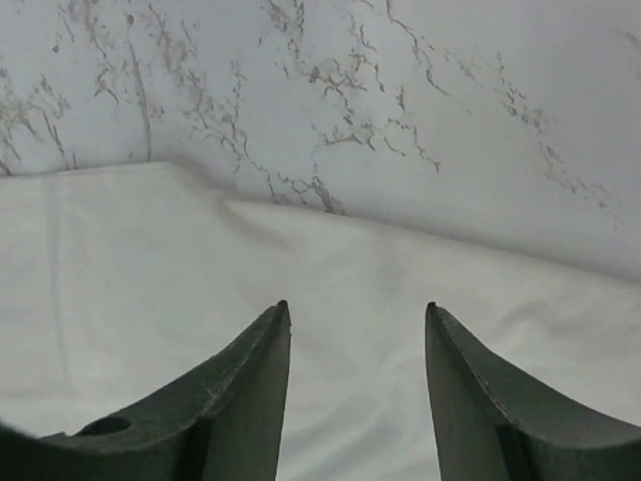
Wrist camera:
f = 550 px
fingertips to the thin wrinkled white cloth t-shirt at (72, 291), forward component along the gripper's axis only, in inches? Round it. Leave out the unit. 3
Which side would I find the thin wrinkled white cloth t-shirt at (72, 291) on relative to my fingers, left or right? left
